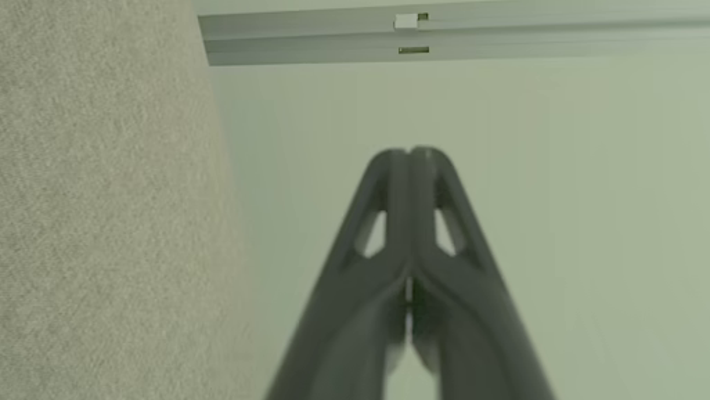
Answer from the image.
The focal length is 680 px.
What's the camera depth reading for pixel (512, 24), in meters? Round it. 0.68 m or so.
Straight-line distance, pixel (512, 24) to pixel (69, 303), in meters? Round it. Straight line: 0.55 m.
How far away from the viewer does pixel (271, 141) sit, in meters? Round it. Estimated at 0.81 m.
